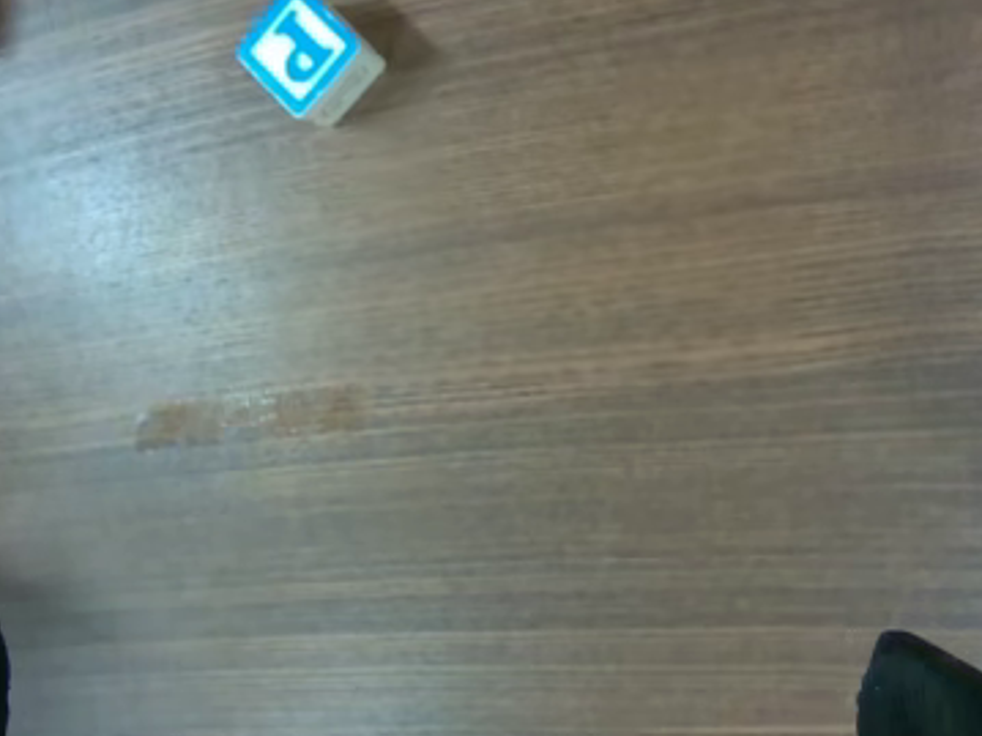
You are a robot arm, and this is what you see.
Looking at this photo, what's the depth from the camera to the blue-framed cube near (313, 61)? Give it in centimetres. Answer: 26.7
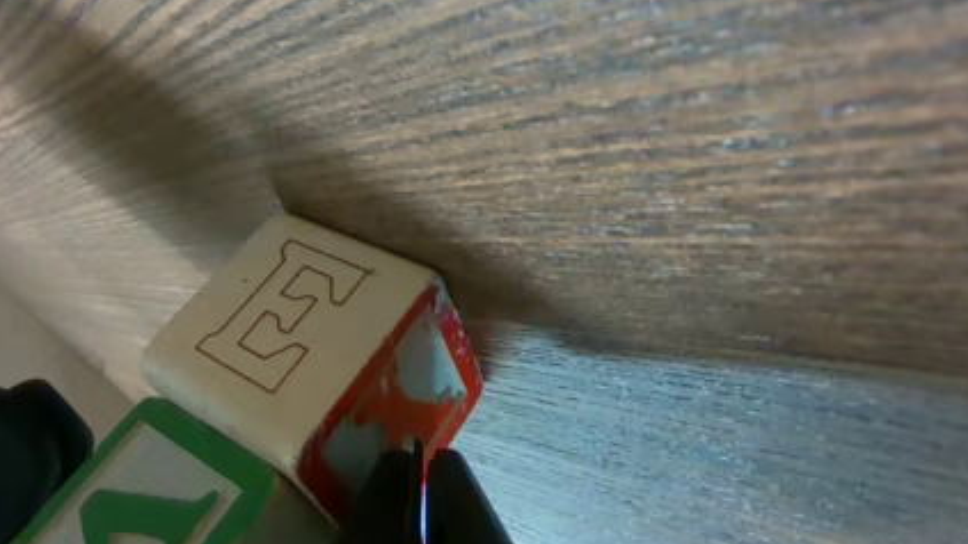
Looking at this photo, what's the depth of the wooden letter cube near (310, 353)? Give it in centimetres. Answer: 8.9
